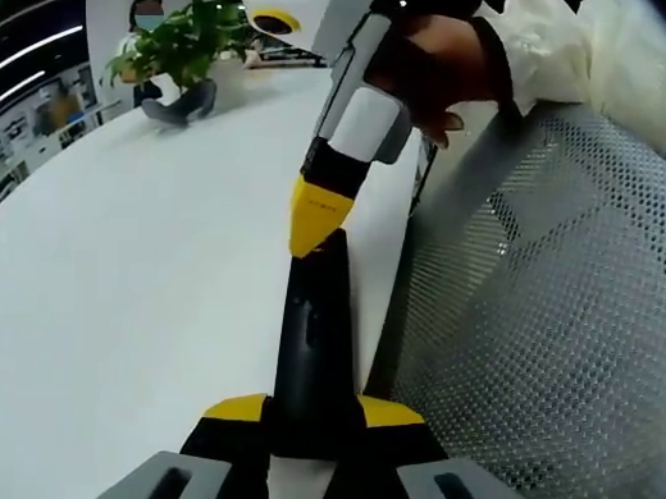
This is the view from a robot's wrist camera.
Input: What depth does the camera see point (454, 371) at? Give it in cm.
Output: 12.1 cm
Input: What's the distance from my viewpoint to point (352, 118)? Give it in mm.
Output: 104 mm
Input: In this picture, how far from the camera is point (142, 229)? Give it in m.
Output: 0.215 m
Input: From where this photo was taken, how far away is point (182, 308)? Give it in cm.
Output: 15.7 cm
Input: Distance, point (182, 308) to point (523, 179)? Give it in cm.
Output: 23.4 cm
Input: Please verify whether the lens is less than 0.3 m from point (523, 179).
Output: Yes
